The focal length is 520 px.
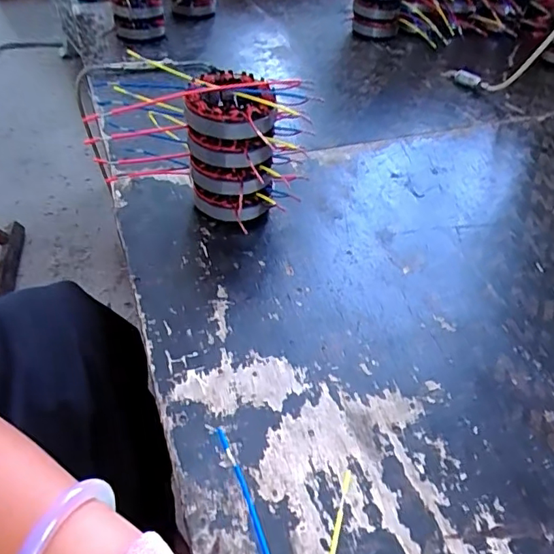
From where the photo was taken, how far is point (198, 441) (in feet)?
1.223

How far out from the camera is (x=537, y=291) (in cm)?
51.4

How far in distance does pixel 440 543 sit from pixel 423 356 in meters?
0.155

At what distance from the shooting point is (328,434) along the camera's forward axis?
15.31 inches

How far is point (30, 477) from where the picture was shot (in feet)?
0.890

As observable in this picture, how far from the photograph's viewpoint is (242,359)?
0.430 metres

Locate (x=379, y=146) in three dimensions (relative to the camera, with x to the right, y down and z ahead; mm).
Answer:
(136, -172, 681)

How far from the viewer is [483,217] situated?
59.7 centimetres

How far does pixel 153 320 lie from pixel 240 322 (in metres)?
0.076

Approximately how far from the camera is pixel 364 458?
1.237ft

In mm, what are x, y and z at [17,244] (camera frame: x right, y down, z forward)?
(-680, -85, 1351)

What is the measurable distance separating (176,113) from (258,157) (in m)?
0.104

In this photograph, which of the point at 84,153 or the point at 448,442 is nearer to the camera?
the point at 448,442

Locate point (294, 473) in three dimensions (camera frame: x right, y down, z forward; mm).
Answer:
(13, 139, 365)

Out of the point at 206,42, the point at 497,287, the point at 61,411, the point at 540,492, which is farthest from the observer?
the point at 206,42

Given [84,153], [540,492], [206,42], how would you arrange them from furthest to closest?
[84,153]
[206,42]
[540,492]

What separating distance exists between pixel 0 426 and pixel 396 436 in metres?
0.272

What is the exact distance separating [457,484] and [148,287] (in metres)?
0.307

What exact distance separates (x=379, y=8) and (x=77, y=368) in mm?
862

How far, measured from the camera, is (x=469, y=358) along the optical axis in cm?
45.1

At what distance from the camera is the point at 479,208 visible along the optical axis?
0.608m

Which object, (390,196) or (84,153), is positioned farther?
(84,153)

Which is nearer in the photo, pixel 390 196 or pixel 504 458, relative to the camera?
pixel 504 458
